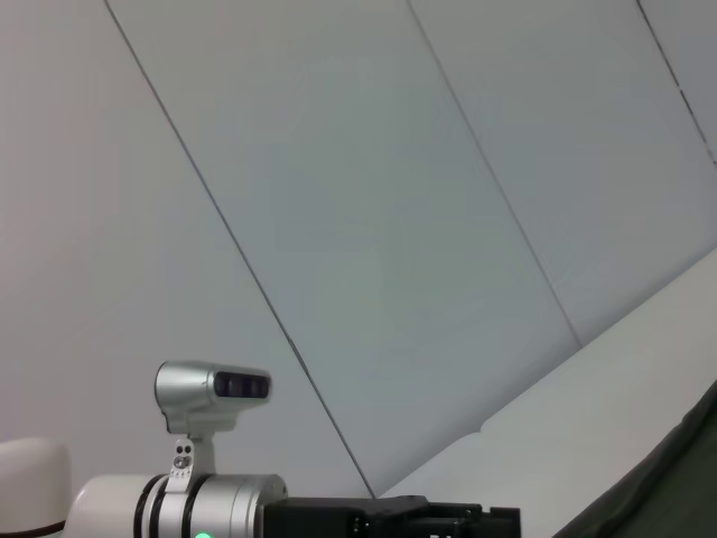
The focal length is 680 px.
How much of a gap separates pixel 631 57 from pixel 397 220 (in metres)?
0.496

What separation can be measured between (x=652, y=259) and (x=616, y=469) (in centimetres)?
55.5

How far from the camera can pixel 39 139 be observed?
766 millimetres

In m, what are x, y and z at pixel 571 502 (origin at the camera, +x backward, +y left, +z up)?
(-0.615, -0.186, -0.207)

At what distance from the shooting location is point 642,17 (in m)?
1.104

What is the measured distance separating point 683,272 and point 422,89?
52.7 centimetres

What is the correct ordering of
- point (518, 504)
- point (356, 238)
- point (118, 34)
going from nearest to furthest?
point (518, 504) → point (118, 34) → point (356, 238)

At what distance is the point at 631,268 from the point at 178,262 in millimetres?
694

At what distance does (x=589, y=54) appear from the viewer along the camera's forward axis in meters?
1.068

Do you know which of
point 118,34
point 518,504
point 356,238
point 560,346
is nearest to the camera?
point 518,504

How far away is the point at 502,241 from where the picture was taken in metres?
0.992

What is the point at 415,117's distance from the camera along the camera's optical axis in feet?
3.123

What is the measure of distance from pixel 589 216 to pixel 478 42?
0.314m

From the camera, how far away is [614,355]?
905 millimetres

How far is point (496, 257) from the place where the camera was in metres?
0.987

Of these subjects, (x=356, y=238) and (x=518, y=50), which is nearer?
(x=356, y=238)

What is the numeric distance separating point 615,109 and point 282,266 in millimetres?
599

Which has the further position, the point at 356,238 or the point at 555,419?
the point at 356,238

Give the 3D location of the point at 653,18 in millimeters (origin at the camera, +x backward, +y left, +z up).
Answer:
(-1095, -462, 405)

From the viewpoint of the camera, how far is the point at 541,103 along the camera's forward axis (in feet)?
3.387

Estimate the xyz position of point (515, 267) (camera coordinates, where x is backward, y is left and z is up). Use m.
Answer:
(-0.998, -0.222, 0.007)

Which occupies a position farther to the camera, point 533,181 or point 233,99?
point 533,181

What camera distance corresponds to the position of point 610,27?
1083mm
